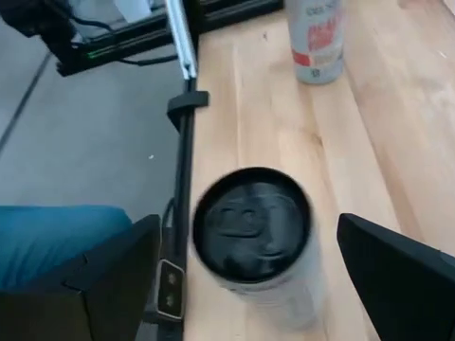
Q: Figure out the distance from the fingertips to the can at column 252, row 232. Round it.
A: Roughly 0.02 m.
